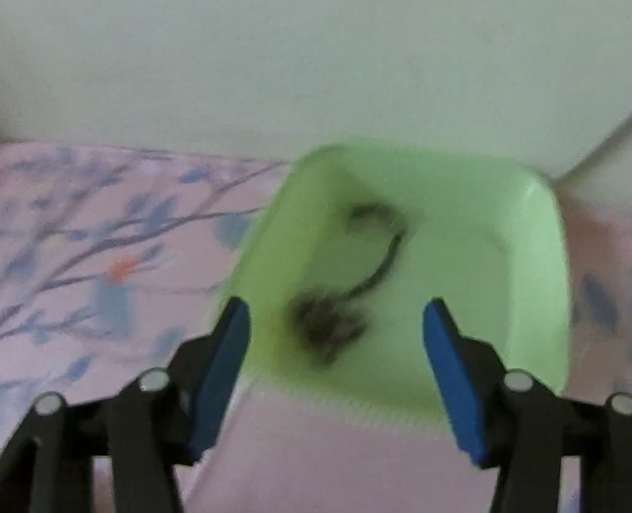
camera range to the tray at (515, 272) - 0.225 meters.
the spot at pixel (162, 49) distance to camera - 0.239 meters.
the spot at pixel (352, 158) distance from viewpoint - 0.255 meters.
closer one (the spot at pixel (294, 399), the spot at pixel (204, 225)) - The spot at pixel (294, 399).
